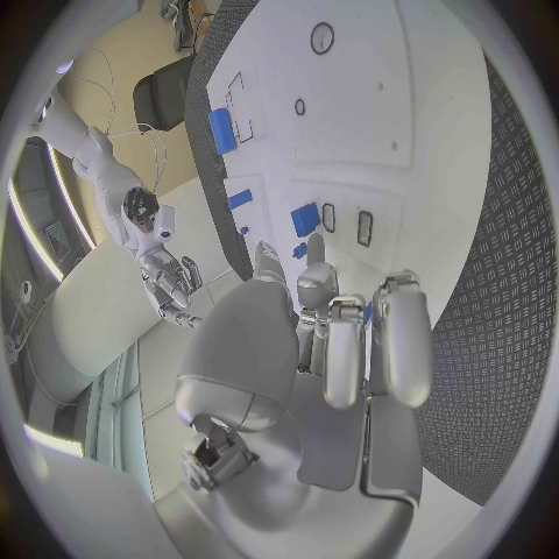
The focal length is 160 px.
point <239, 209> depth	30.2 centimetres
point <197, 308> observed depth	137.6 centimetres
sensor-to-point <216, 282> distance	166.8 centimetres
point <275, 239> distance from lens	26.1 centimetres
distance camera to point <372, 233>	10.9 centimetres
